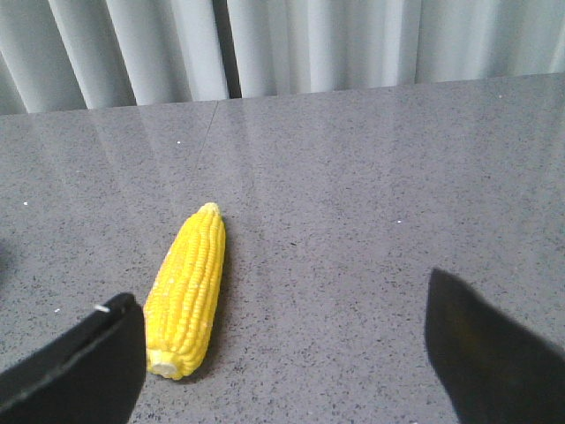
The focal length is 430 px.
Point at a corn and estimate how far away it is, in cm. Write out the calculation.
Position in the image: (179, 308)
Endpoints: (155, 283), (217, 296)
Size in pixels = sqrt((217 - 155)^2 + (296 - 283)^2) = 63 px
Physical size: about 4.8 cm
Depth = focal length * physical size / size in pixels = 430 * 4.8 / 63 = 32.8 cm
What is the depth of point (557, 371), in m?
0.07
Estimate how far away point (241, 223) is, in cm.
44.6
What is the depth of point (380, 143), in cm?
55.0
